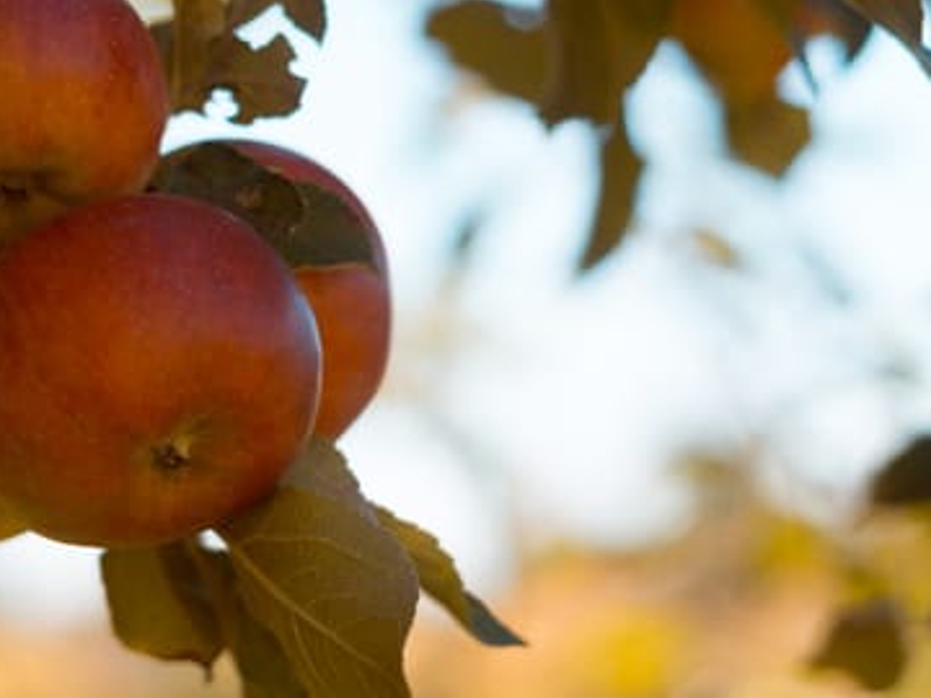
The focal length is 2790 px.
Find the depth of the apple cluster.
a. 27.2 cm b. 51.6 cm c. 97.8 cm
b. 51.6 cm
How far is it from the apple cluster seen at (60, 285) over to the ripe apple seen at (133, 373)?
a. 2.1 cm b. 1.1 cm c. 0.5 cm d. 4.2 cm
a. 2.1 cm
